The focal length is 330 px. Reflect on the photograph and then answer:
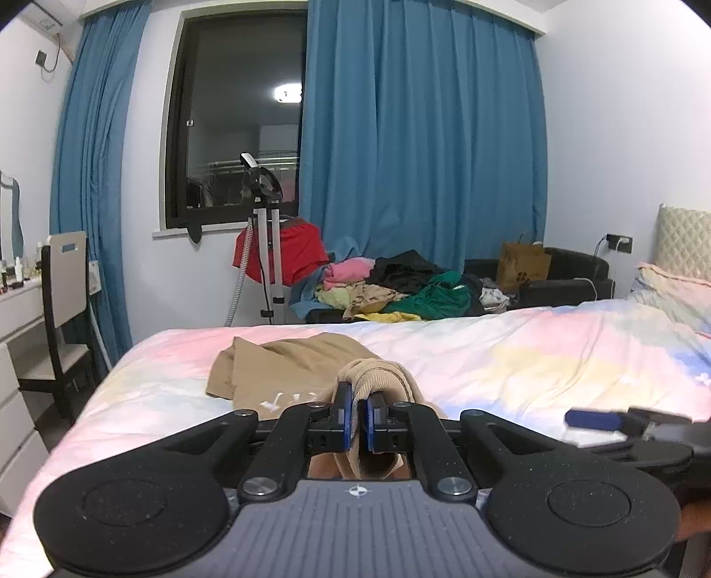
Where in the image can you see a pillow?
(676,294)

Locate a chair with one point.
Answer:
[62, 294]

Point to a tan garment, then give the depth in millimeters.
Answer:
[289,363], 532 millimeters

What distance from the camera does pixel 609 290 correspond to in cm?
142.1

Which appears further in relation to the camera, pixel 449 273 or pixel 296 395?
pixel 449 273

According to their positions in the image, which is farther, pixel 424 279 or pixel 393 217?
pixel 393 217

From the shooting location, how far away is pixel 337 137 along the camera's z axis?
1543 millimetres

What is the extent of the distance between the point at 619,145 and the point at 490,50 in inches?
42.05

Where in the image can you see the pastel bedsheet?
[511,356]

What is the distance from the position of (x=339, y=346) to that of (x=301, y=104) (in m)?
1.665

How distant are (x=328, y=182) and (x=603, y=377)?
1494mm

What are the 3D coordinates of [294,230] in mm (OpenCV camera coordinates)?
(-278, -345, 1380)

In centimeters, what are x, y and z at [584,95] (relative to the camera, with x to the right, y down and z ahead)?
(141.2, -135.4, 139.0)

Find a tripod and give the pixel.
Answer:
(267, 249)

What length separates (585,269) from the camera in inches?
60.90

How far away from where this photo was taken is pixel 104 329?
1447 millimetres

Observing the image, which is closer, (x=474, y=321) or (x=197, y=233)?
(x=474, y=321)

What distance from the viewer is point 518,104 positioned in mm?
1739

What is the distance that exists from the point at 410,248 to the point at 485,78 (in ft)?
4.186

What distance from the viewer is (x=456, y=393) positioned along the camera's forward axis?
0.495 m

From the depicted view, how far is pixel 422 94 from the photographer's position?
161.7cm

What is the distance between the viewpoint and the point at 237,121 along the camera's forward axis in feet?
5.244
